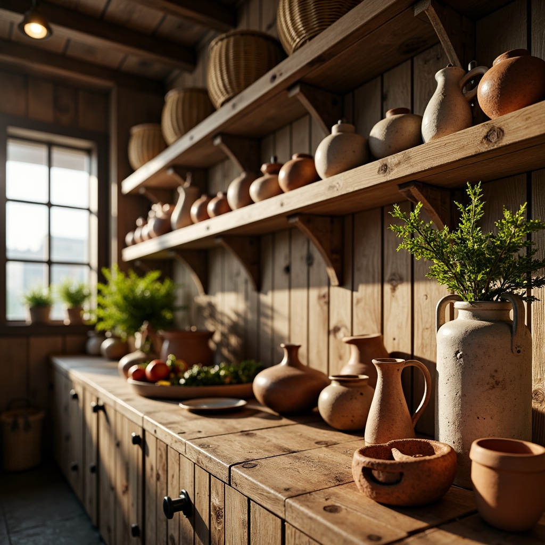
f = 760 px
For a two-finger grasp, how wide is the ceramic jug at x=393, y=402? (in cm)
Around 12.4 centimetres
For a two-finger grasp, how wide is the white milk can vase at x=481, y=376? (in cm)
Around 20.2 centimetres
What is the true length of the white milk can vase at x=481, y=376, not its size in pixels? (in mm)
Around 404 millimetres
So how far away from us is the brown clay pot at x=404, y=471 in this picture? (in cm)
Around 152.5 centimetres
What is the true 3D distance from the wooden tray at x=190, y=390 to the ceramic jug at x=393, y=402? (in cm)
Around 95.6 centimetres
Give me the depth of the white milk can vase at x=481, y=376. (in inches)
Around 64.3 inches
